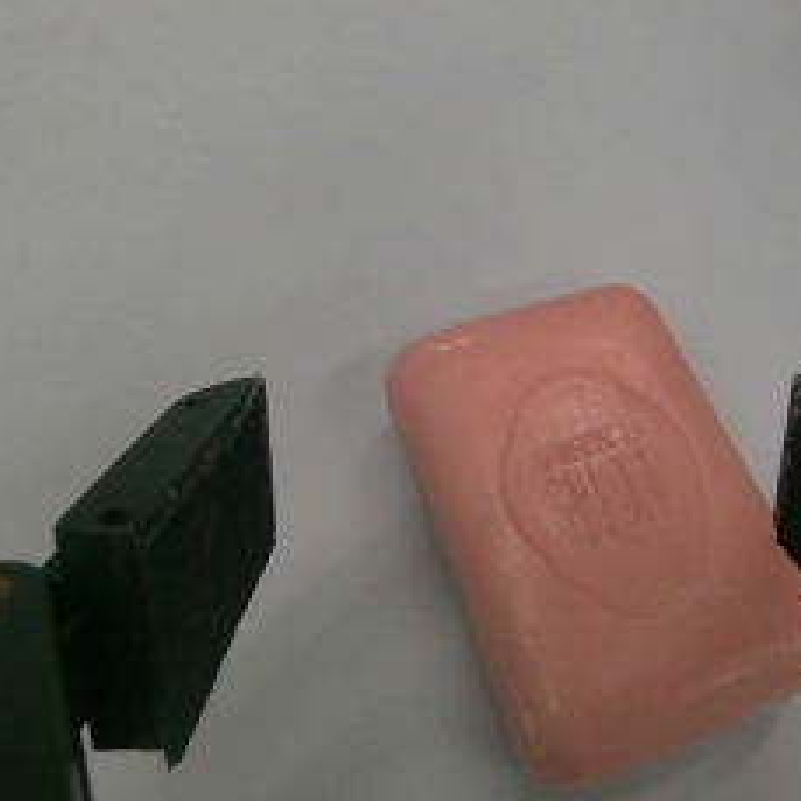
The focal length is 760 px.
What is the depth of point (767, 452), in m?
0.16
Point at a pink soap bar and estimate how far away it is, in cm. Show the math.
Position in the image: (652, 617)
Opposite edges: (523, 310), (695, 738)
Size in pixels = sqrt((695 - 523)^2 + (738 - 310)^2) = 461 px
True size: about 7.4 cm
Distance = focal length * true size / size in pixels = 760 * 7.4 / 461 = 12.2 cm
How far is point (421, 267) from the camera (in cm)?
17.5
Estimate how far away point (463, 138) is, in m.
0.19
